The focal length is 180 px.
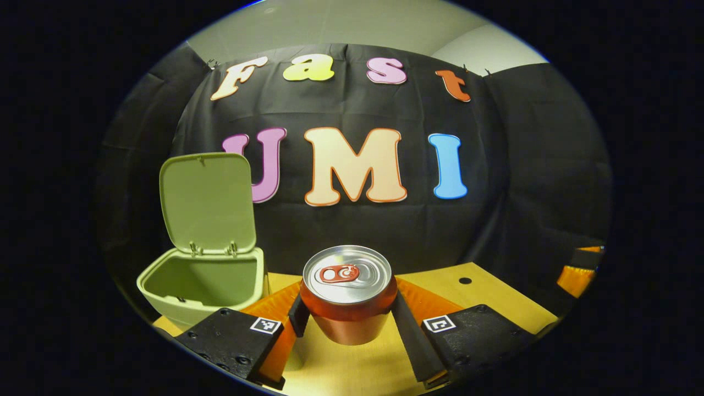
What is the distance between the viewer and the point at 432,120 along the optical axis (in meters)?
0.577

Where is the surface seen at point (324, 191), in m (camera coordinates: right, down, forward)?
(-0.090, -0.036, 0.575)

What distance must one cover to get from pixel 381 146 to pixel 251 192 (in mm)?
460

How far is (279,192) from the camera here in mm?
569

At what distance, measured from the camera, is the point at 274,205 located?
0.574 m

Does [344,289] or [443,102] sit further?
[443,102]

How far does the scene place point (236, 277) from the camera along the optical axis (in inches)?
10.45

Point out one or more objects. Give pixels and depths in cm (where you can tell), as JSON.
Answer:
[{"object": "red pop can", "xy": [348, 293], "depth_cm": 9.0}, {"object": "green garbage bin", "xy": [203, 283]}]

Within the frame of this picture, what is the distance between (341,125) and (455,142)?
44.9 centimetres

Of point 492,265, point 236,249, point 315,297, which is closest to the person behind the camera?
point 315,297

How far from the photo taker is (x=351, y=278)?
0.327 feet

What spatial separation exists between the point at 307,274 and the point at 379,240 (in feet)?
1.738

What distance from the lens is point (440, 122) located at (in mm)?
578

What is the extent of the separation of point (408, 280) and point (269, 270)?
0.550 meters

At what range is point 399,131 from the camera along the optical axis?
1.890 ft

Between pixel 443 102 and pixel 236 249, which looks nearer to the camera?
pixel 236 249

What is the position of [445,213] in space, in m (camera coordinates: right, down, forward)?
(0.352, 0.051, 0.593)

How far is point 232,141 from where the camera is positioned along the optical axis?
0.541m
